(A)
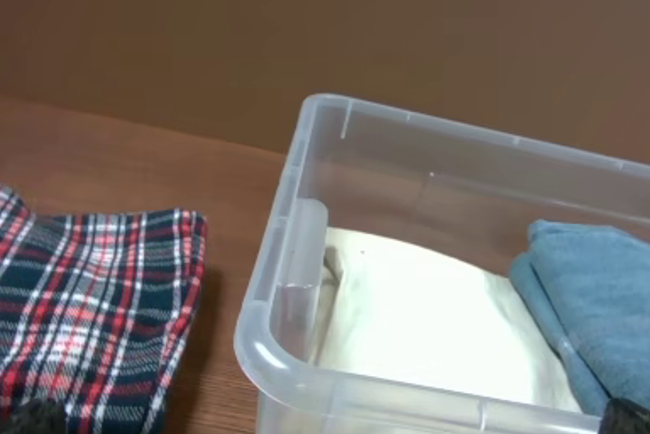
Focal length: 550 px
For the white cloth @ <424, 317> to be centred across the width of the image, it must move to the left.
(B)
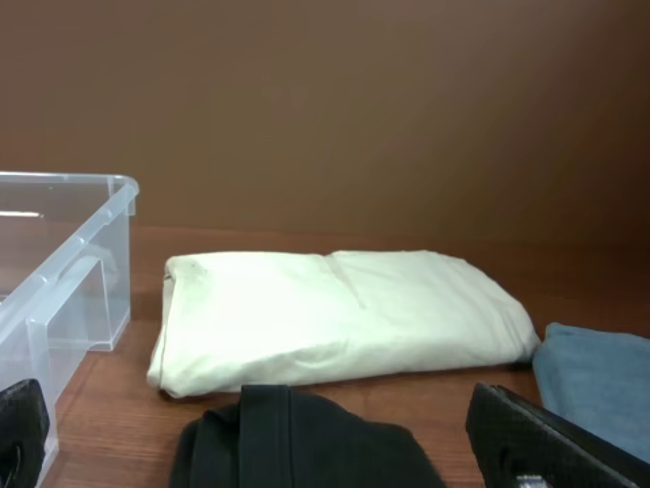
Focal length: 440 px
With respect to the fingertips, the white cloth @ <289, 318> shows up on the right side of the frame.
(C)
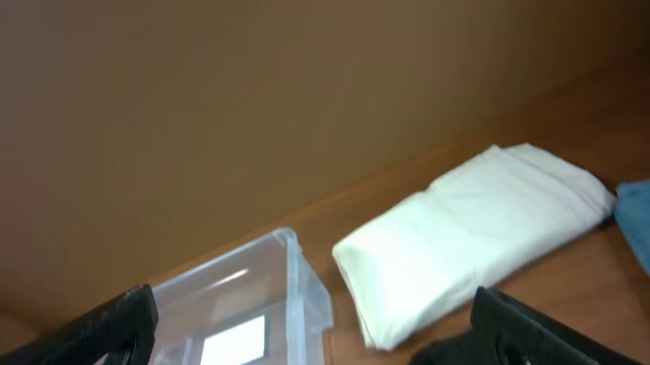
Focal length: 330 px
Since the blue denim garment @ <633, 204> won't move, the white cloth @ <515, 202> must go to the right in the image to meet it.
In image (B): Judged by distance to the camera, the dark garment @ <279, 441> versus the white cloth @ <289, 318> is closer.
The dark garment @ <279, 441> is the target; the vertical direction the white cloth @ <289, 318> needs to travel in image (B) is down.
